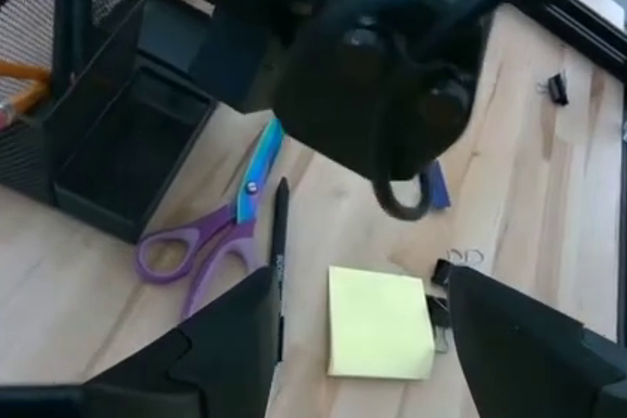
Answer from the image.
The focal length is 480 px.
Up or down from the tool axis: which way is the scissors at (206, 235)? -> Down
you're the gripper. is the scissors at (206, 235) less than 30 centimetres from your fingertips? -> Yes
